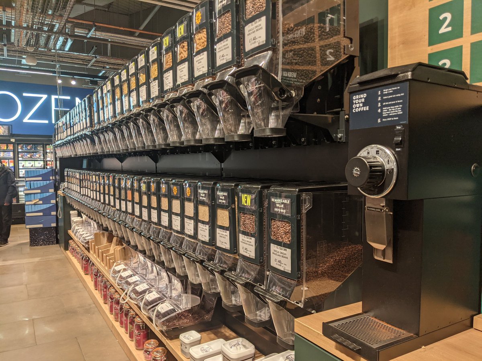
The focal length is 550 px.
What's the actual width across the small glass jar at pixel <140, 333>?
0.07 m.
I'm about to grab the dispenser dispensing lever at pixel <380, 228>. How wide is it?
0.07 m.
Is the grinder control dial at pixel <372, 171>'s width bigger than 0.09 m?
Yes.
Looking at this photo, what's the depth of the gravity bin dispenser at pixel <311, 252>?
1.58 m.
